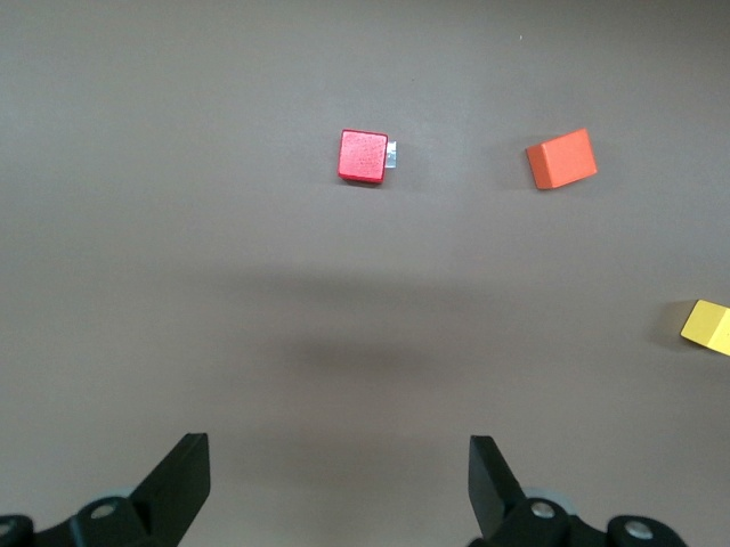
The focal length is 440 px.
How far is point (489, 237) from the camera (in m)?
0.53
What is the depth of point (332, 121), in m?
0.51
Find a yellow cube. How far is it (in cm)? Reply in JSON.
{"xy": [708, 324], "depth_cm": 50.5}
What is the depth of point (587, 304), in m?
0.54
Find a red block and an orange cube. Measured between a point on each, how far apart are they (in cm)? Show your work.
Red block: at (363, 148), depth: about 46.6 cm
Orange cube: at (561, 160), depth: about 46.5 cm
Difference in the image plane: about 21.0 cm
Depth difference = 46.6 - 46.5 = 0.1 cm
Total distance = sqrt(difference in the image plane^2 + depth difference^2) = sqrt(21.0^2 + 0.1^2) = 21.0 cm
